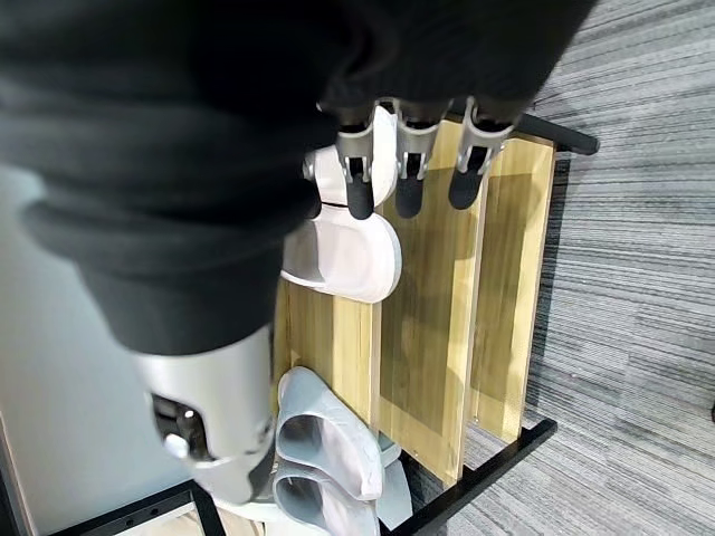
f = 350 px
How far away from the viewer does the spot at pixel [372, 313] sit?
385 mm.
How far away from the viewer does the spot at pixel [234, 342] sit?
59 mm.
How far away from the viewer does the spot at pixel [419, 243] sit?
523 mm.
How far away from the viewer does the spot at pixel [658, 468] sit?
546 mm.
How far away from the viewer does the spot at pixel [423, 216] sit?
509 mm.
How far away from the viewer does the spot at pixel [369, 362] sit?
397 mm.
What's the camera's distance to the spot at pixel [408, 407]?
584 mm.
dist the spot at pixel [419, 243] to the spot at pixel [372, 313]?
186 mm.
